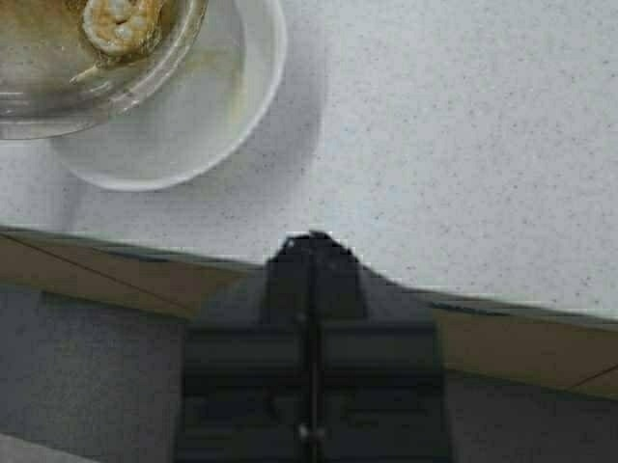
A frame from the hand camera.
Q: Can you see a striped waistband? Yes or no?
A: No.
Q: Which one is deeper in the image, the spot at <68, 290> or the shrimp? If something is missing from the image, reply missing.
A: The spot at <68, 290>.
